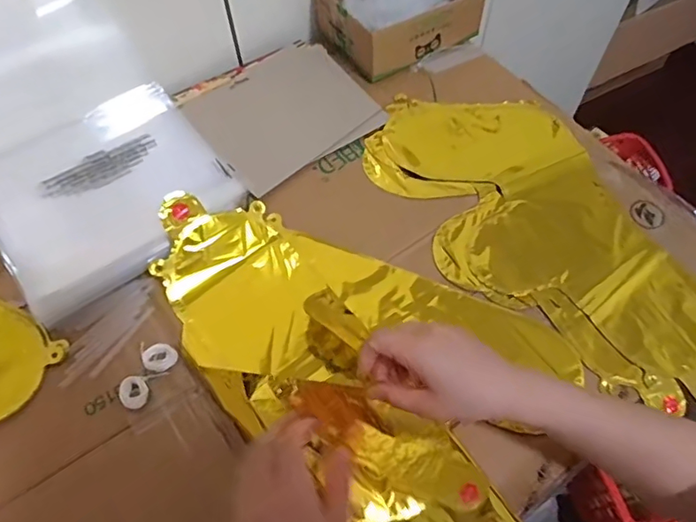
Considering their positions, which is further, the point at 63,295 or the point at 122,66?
the point at 122,66

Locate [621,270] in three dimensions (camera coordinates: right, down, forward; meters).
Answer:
(0.293, 0.010, 0.539)

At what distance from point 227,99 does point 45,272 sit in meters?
0.271

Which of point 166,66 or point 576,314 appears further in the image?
point 166,66

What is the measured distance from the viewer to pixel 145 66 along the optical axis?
62.7 cm

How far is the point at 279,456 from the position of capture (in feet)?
1.168

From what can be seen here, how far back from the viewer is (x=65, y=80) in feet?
1.949

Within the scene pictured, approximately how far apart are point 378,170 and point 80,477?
0.405 metres

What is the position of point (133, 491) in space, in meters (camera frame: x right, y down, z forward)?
(-0.172, 0.186, 0.435)

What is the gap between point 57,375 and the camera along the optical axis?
485 millimetres

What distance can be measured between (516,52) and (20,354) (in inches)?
49.26

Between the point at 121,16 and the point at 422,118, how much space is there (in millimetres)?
350

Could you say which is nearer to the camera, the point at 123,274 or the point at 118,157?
the point at 123,274

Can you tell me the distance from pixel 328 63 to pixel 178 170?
23.9cm

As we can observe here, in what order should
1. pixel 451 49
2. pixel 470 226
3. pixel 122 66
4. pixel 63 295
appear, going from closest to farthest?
pixel 63 295, pixel 470 226, pixel 122 66, pixel 451 49

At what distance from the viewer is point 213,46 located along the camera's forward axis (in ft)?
2.135

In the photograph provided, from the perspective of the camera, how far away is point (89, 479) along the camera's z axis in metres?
0.440

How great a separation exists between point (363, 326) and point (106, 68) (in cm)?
41.3

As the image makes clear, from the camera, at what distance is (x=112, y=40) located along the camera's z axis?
1.946 feet

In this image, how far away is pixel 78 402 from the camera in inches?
18.62

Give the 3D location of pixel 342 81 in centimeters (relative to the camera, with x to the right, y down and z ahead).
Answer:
(-0.6, -22.2, 64.9)

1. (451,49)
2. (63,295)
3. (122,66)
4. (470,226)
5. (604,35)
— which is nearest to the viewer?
(63,295)

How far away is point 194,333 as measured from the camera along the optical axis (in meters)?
0.494
